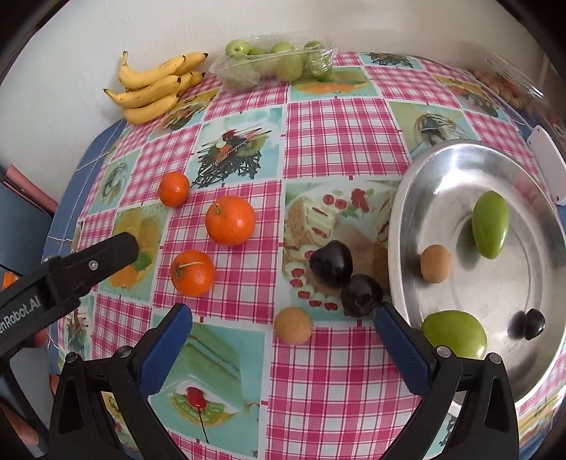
What's the distance to the metal plate from the camera position?
(A) 27.4 cm (B) 53.6 cm (C) 14.0 cm
Answer: (C)
Can the hand, opened 1 cm, get around the small brown fruit?
(A) No (B) Yes
Answer: (A)
What's the depth to the small brown fruit?
(A) 12.9 cm (B) 6.0 cm (C) 2.8 cm (D) 27.7 cm
Answer: (A)
